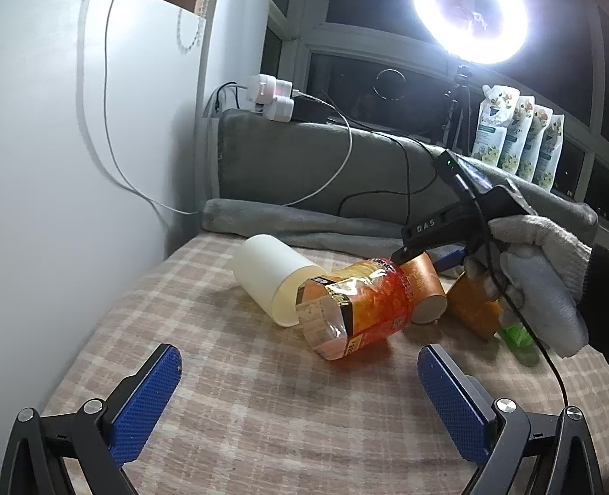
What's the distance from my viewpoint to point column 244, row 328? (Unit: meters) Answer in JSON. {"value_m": 0.276}
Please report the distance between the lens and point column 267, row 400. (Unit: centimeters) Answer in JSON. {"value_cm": 20.4}
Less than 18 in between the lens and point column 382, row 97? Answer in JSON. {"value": false}
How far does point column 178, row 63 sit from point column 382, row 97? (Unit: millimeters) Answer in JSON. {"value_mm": 961}
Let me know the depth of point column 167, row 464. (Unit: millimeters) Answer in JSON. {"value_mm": 134}
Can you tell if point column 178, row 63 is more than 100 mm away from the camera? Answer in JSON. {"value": true}
